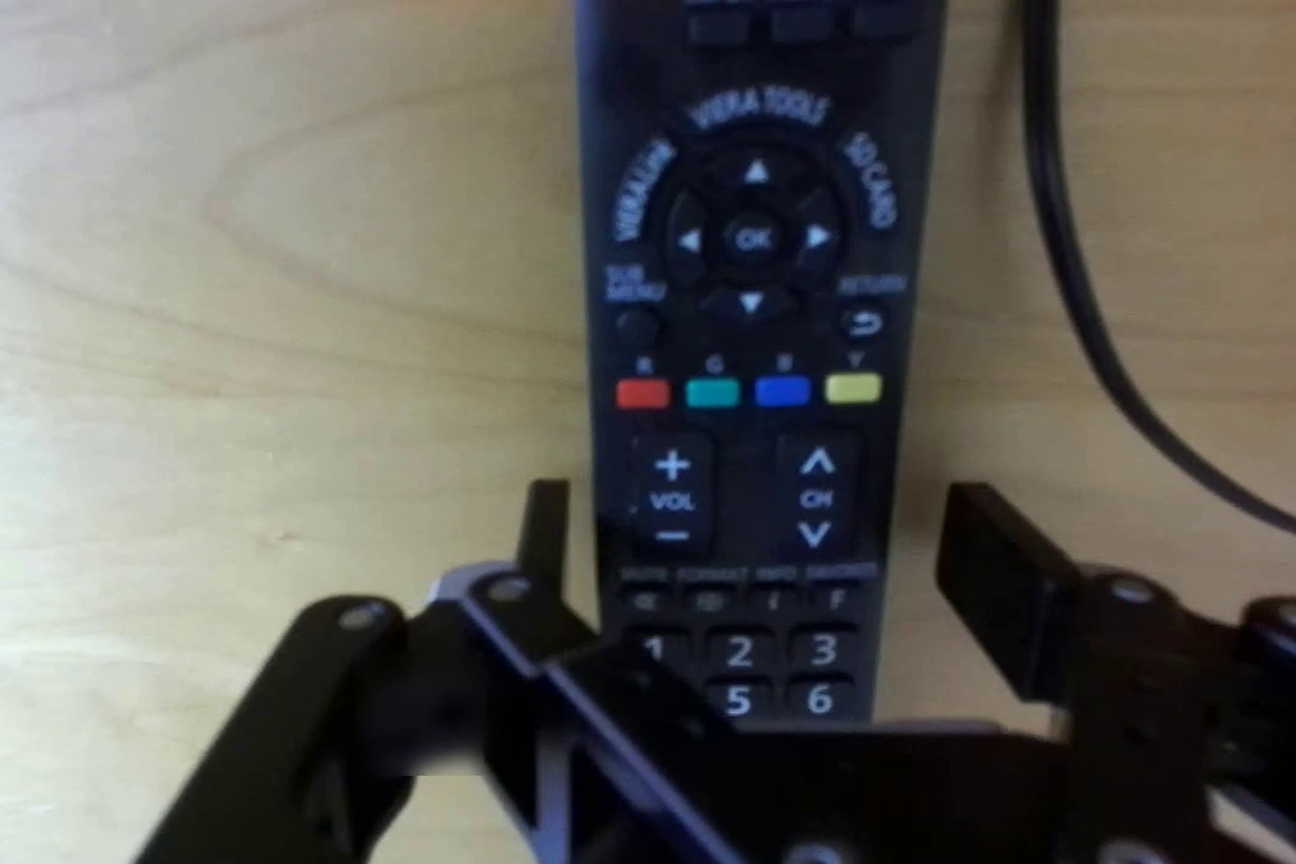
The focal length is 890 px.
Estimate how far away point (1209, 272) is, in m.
0.15
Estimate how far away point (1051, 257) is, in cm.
14.4
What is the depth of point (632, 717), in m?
0.09
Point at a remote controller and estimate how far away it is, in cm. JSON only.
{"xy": [757, 100], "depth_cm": 11.7}
